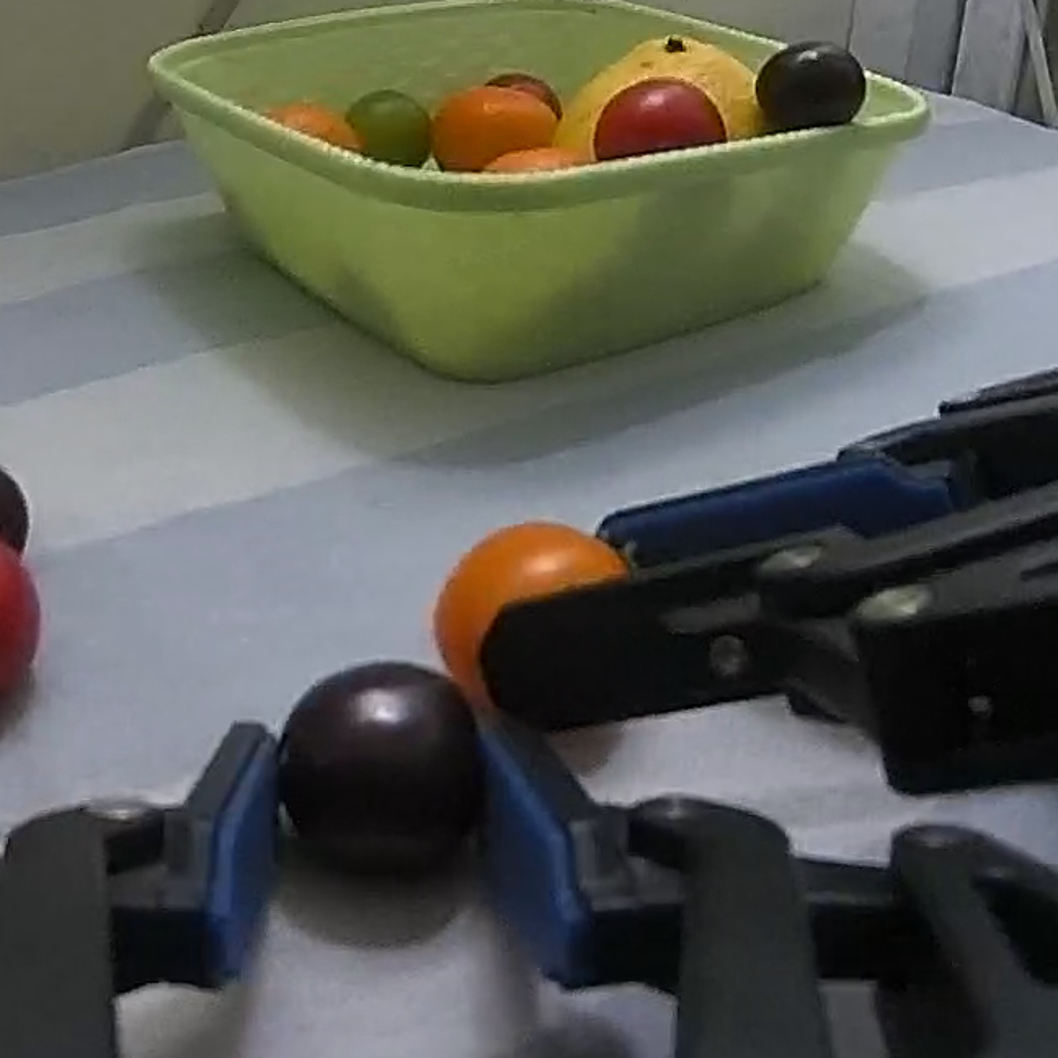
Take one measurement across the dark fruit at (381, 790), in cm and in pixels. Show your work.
True size ≈ 2.7 cm
Edge pixels: (381, 663), (381, 875)
Size in pixels = 875 - 663 = 212 px
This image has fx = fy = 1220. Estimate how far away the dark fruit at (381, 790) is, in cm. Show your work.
Depth = focal length × true size / size in pixels = 1220 × 2.7 / 212 = 15.5 cm
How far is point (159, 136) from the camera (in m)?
0.457
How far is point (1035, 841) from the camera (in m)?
0.158
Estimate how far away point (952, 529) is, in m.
0.118
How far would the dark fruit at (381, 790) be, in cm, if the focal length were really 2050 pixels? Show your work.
Depth = focal length × true size / size in pixels = 2050 × 2.7 / 212 = 26.1 cm
